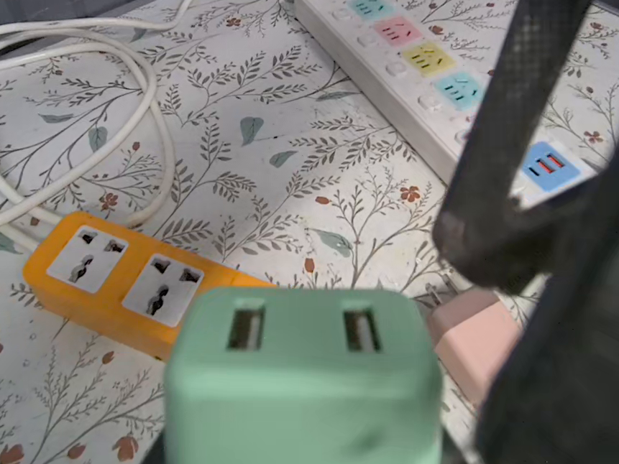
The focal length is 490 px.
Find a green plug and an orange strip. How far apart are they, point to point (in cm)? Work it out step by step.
Green plug: pixel (304, 406), depth ≈ 6.6 cm
Orange strip: pixel (124, 276), depth ≈ 27.0 cm
Gap across the image ≈ 10.2 cm
Depth gap = 27.0 - 6.6 = 20.4 cm
Distance = √(gap across the image² + depth gap²) = √(10.2² + 20.4²) = 22.8 cm
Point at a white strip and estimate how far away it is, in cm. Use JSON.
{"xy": [401, 54], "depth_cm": 40.6}
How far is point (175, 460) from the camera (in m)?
0.069
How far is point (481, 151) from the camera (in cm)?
8.8
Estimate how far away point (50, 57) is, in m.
0.441
